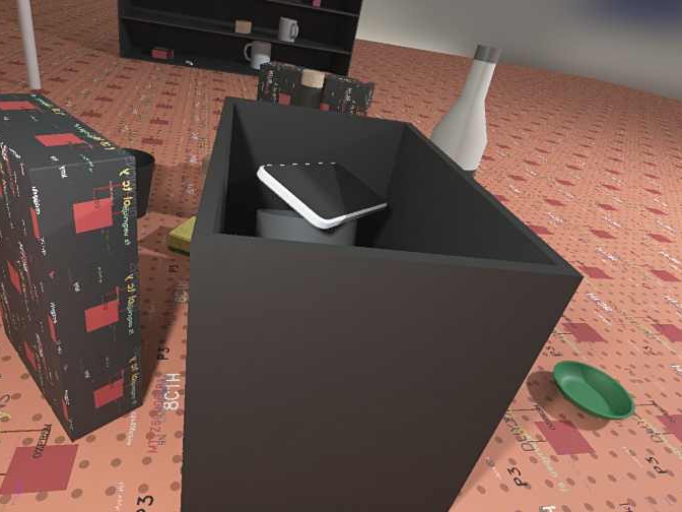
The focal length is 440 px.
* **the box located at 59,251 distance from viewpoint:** 9.8 inches
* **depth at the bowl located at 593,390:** 20.1 inches
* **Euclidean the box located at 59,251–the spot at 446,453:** 11.0 inches
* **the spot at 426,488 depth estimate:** 12.9 inches
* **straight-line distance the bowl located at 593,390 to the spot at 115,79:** 56.6 inches
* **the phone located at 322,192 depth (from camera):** 14.4 inches
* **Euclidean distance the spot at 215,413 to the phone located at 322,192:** 7.6 inches
